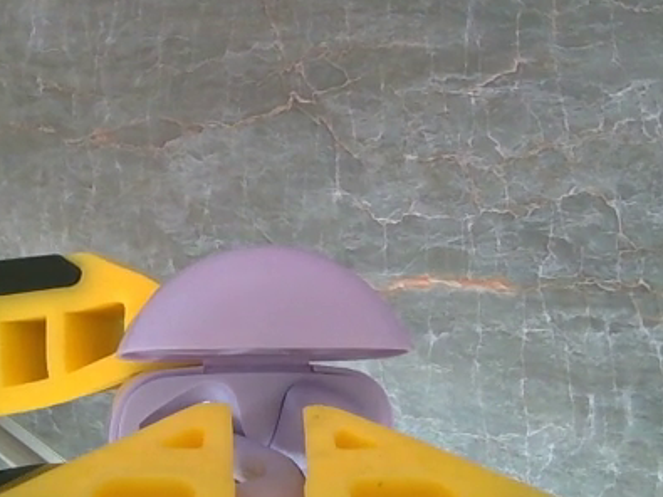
| depth of pixel (57, 417) | 39 centimeters. |
| which farther pixel (269, 296) or pixel (598, 52) | Pixel (598, 52). |
| pixel (499, 383) → pixel (269, 296) length | 22 centimeters. |
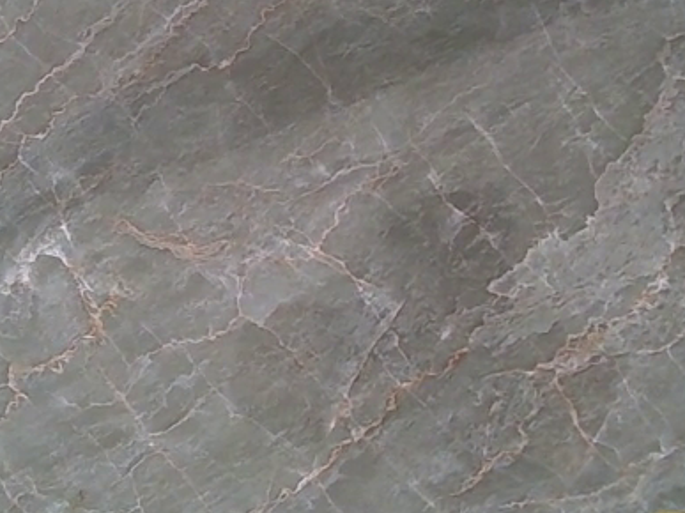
| depth of pixel (367, 20) | 17 centimeters. |
| pixel (406, 243) → pixel (367, 20) length | 5 centimeters. |
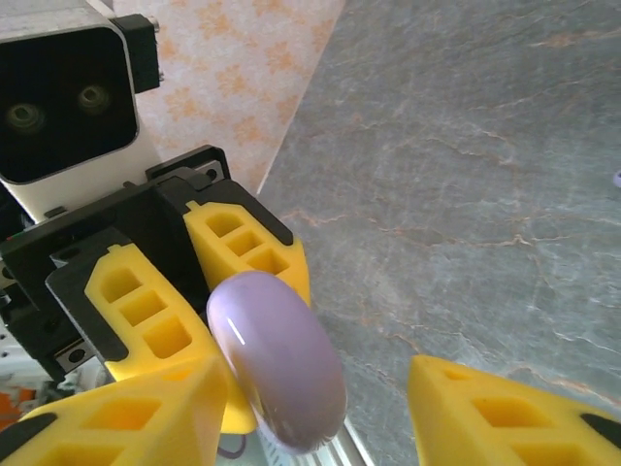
| depth of pixel (428, 399) | 8 centimeters. |
| pixel (213, 249) → pixel (428, 399) length | 8 centimeters. |
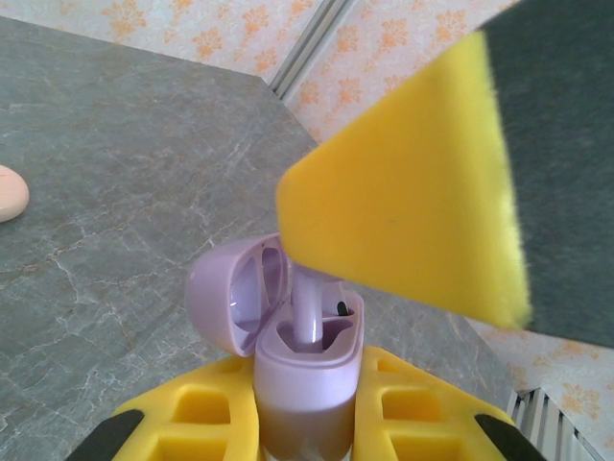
| depth of pixel (403, 382) | 7 centimeters. |
| pixel (20, 397) → pixel (501, 389) length | 56 centimeters. |
